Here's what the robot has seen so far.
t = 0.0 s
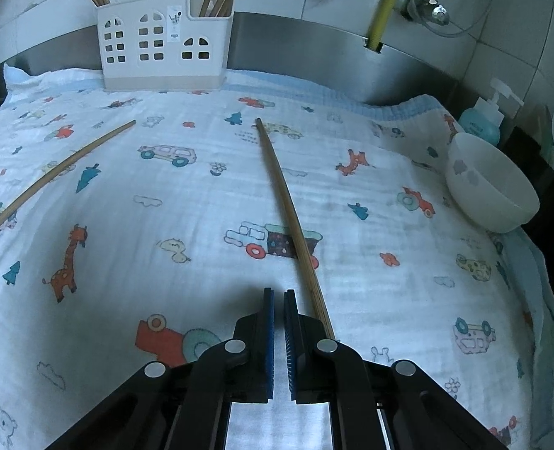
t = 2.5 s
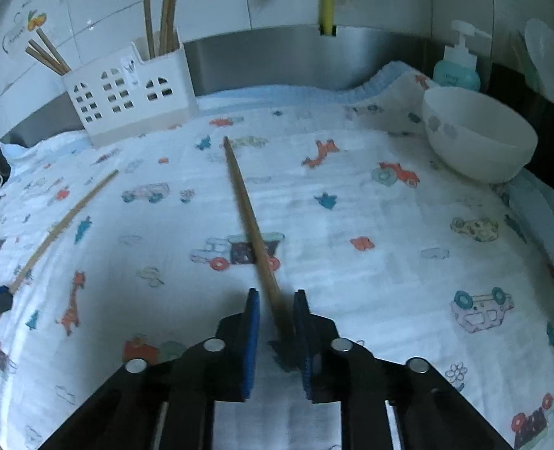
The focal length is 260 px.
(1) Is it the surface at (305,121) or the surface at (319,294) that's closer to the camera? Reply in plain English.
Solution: The surface at (319,294), it seems.
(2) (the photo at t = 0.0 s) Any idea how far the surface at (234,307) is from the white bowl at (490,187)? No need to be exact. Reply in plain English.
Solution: I get 0.23 m.
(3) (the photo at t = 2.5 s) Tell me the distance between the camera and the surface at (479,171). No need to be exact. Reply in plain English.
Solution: Maybe 0.17 m.
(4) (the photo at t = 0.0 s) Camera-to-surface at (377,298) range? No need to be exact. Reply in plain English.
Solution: 0.14 m, roughly.
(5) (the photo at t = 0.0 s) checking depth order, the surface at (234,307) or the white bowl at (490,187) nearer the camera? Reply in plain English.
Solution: The surface at (234,307) sits closer.
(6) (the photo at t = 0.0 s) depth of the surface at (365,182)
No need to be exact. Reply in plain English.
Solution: About 0.21 m.
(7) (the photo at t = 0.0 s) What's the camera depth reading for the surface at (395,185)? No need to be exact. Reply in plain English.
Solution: The surface at (395,185) sits about 0.22 m away.
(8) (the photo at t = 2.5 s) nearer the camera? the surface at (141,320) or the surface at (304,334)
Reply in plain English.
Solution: The surface at (304,334), I think.
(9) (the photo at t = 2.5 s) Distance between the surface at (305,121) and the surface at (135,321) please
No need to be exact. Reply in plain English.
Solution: ~0.26 m
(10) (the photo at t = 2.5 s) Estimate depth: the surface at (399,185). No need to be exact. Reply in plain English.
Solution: I'd say 0.19 m.
